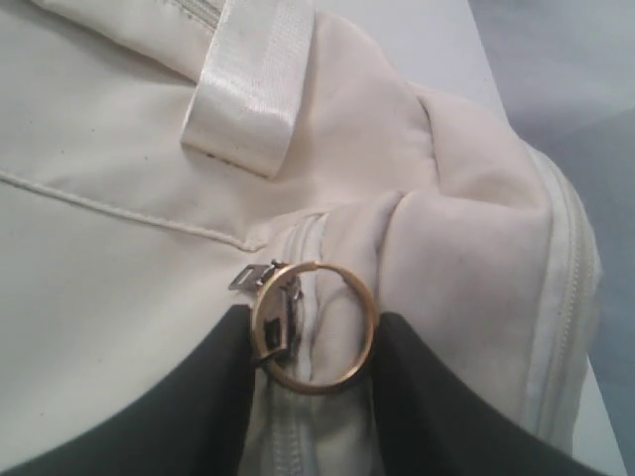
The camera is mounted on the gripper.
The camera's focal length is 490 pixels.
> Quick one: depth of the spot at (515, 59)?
0.457 meters.
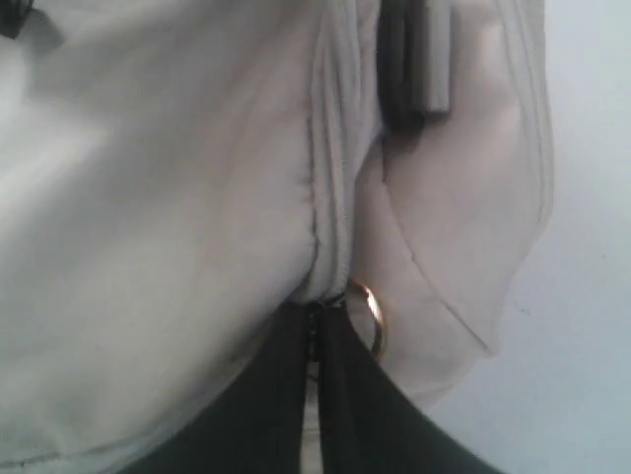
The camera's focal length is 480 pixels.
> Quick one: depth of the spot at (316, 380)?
0.108 meters.
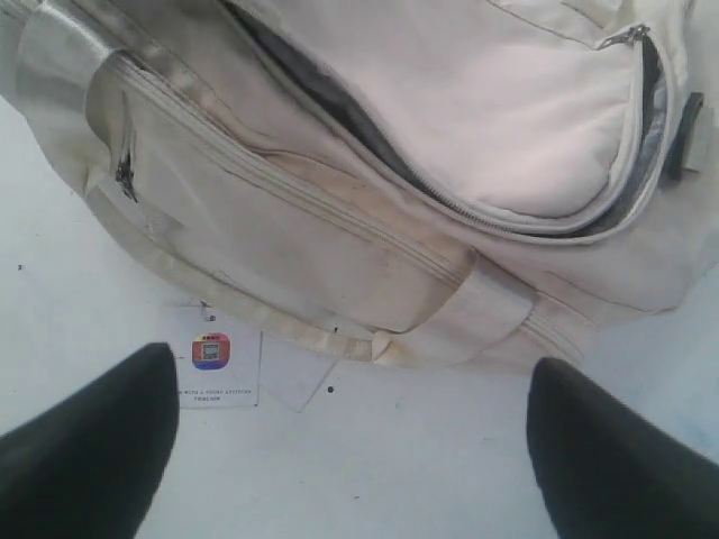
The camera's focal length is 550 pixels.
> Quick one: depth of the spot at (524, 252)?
0.260 meters.
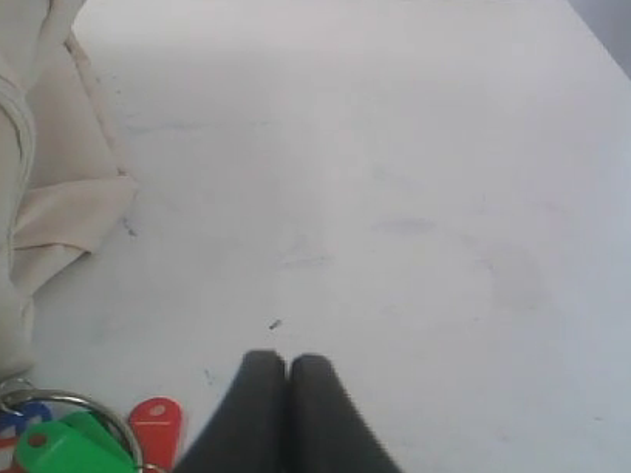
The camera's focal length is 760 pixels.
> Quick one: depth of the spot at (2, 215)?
0.268 meters.
